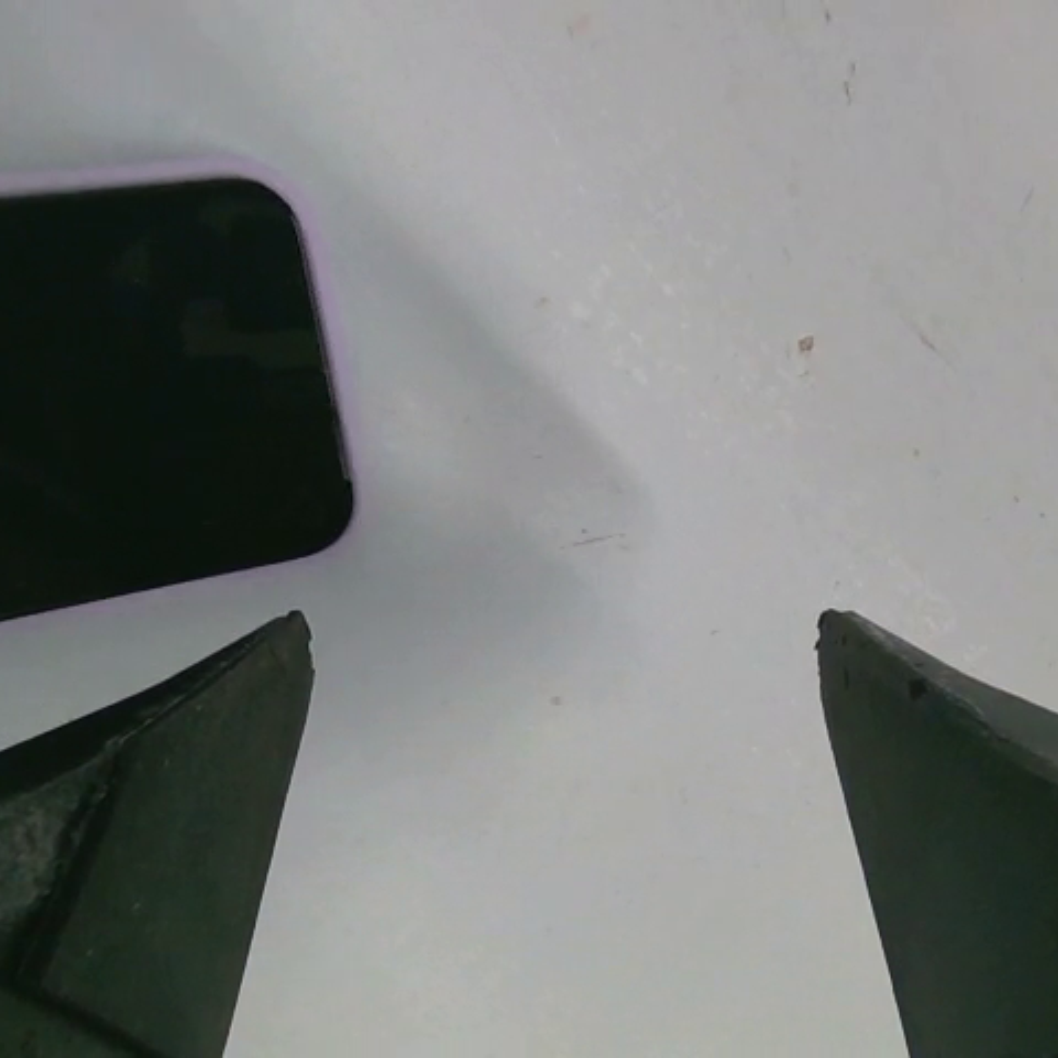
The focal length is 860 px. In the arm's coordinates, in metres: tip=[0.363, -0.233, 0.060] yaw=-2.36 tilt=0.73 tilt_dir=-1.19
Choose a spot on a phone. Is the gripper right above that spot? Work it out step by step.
Phone: at (104, 419)
Going straight down, the gripper lands at: (506, 572)
Error right in the image: about -0.075 m
Error up in the image: about 0.038 m
Image right, in the arm's axes = (cos(yaw), sin(yaw)) = (cos(-2.36), sin(-2.36)) = (-0.710, -0.704)
Image up, in the arm's axes = (-sin(yaw), cos(yaw)) = (0.704, -0.710)
Move = error right * image right + error up * image up = -0.075 * (-0.710, -0.704) + 0.038 * (0.704, -0.710) = (0.080, 0.026) m
Target = tip + move = (0.363, -0.233) + (0.080, 0.026) = (0.443, -0.207) m
Distance to move = sqrt(0.080^2 + 0.026^2) = 0.084 m
Lined up (within 0.02 m)? 0.084 >= 0.02, so no
